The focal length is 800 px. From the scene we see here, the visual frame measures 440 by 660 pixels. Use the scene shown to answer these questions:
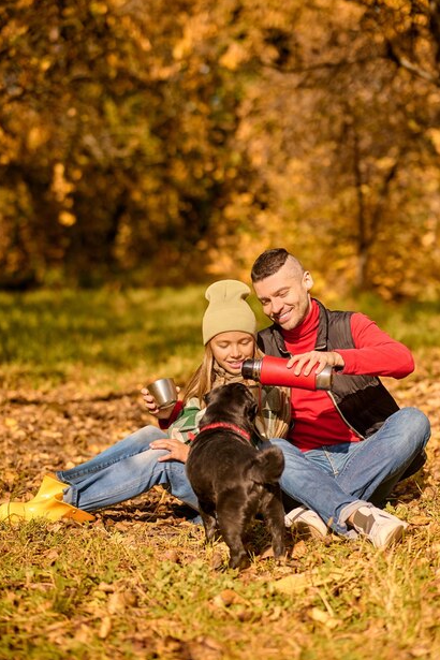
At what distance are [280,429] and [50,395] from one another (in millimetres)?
4376

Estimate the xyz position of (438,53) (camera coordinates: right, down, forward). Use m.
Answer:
(1.98, -2.51, 7.27)

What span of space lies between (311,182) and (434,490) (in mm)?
9197

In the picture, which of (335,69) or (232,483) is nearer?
(232,483)

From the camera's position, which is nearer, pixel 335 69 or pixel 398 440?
pixel 398 440

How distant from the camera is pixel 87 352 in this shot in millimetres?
9926

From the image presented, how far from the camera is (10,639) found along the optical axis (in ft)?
9.18

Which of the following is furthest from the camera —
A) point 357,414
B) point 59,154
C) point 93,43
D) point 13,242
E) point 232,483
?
point 13,242

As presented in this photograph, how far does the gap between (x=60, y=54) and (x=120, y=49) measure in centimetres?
93

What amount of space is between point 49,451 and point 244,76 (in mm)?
11711

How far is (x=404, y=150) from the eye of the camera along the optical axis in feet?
38.3

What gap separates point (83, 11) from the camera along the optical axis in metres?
7.59

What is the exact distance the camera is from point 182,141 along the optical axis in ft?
45.9

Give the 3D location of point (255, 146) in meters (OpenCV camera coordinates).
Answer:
(0.55, -2.82, 12.29)

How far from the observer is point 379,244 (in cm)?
1339

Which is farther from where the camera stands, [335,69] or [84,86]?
[84,86]

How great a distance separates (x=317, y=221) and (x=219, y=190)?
610 cm

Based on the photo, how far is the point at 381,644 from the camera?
266 cm

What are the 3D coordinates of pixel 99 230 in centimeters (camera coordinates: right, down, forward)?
(-286, -236, 1893)

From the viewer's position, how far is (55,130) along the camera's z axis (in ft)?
33.7

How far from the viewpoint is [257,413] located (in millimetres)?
3684

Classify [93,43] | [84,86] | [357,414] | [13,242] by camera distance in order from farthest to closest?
[13,242] > [84,86] > [93,43] > [357,414]

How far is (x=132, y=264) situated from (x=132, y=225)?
0.93 metres
